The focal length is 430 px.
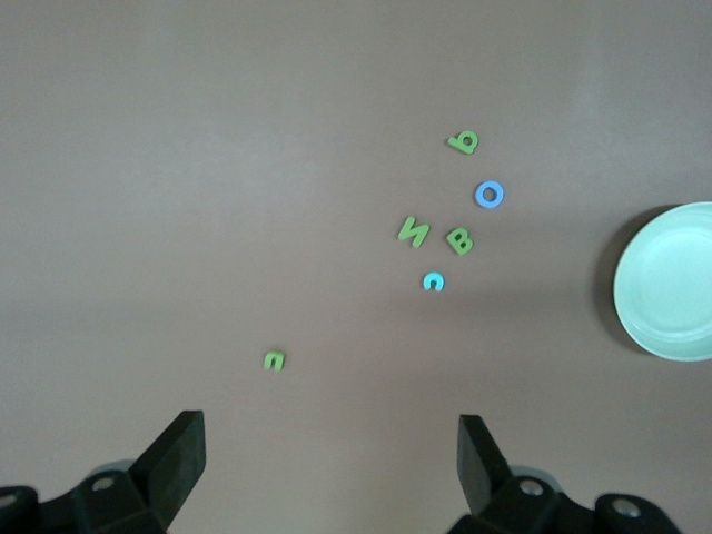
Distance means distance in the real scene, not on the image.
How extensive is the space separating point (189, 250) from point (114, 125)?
7.02 inches

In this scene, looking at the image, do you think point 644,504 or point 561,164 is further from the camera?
point 561,164

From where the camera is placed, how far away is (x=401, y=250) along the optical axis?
1.806ft

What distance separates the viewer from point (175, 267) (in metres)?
0.560

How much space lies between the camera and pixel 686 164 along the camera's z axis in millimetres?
524

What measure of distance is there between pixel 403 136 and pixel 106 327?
46.5 centimetres

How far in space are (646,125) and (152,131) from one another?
1.981 ft

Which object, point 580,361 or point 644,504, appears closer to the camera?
point 644,504

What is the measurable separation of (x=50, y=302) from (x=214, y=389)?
24.7cm

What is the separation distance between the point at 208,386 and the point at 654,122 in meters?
0.661

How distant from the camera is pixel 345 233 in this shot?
1.798 ft

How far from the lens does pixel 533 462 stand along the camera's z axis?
1.966 feet

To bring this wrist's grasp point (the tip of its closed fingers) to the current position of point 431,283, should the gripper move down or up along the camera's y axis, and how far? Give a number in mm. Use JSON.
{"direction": "up", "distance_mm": 48}

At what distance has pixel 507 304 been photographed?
0.560 metres

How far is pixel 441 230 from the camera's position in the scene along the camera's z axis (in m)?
0.545

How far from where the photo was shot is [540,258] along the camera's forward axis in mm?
549

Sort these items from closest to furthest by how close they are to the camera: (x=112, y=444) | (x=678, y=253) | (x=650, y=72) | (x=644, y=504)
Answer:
(x=644, y=504) < (x=650, y=72) < (x=678, y=253) < (x=112, y=444)

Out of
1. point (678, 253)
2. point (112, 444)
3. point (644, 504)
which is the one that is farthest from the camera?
point (112, 444)

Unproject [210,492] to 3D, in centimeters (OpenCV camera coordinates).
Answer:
(-21.5, 31.9, 61.9)

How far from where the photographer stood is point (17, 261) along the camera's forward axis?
56.3cm

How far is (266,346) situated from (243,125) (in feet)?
0.935

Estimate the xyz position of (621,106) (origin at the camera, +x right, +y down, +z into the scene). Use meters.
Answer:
(0.315, -0.199, 0.514)

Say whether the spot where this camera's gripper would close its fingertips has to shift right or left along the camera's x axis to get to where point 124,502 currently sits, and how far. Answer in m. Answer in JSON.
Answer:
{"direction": "left", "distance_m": 0.043}

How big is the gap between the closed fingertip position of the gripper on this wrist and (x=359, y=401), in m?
0.439

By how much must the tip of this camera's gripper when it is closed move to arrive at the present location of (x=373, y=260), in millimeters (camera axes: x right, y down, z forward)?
(28, -76, 389)

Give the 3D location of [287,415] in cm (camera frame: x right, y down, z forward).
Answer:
(-9.9, 19.9, 59.5)
